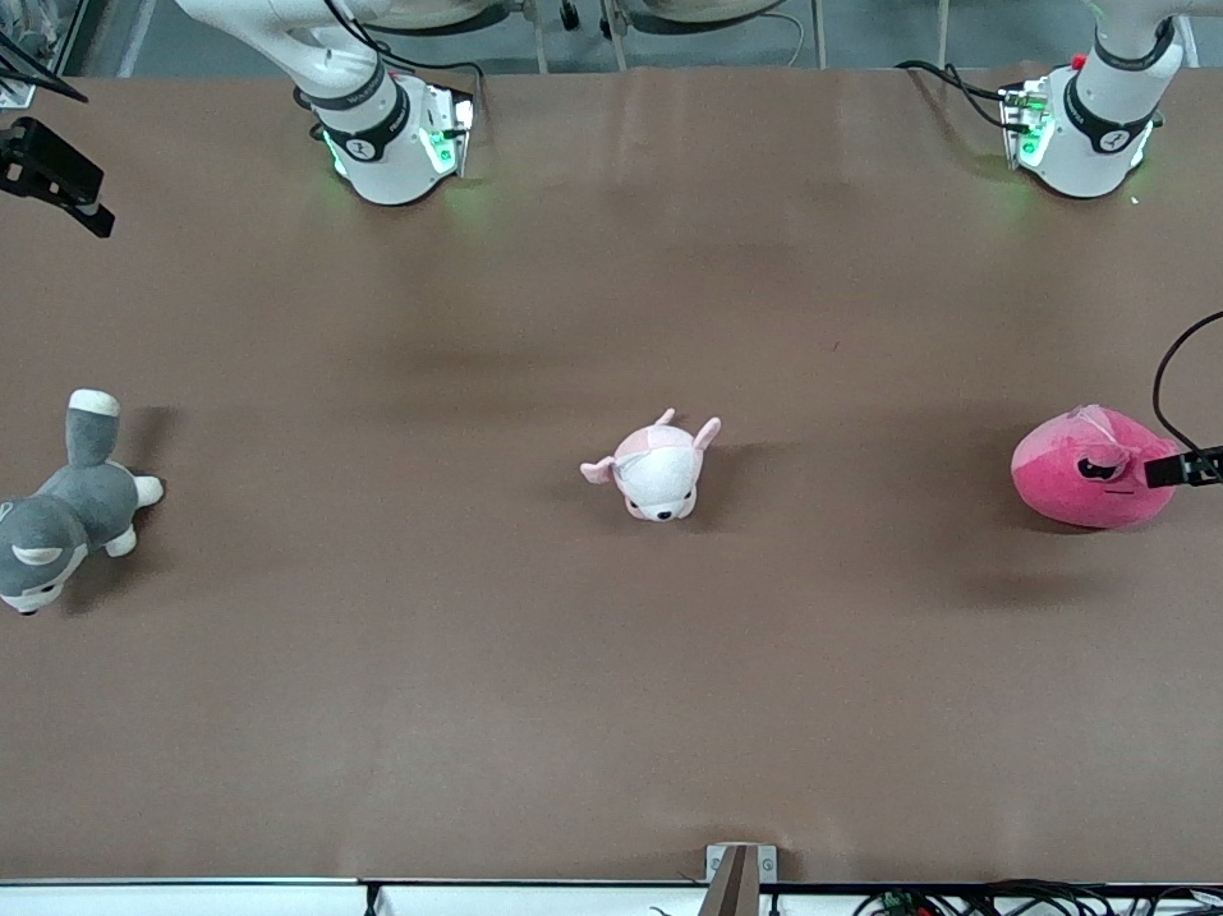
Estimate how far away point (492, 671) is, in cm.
104.6
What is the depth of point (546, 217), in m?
1.284
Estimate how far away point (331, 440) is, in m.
1.159
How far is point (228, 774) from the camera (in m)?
1.005
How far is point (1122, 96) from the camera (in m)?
1.113
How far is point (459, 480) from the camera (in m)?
1.137
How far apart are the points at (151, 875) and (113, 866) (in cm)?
5.4
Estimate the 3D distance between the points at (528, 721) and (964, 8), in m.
2.361
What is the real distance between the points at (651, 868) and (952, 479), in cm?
60.5
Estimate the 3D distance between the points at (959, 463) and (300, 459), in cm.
89.4
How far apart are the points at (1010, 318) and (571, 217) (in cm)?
66.8
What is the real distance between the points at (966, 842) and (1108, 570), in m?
0.381
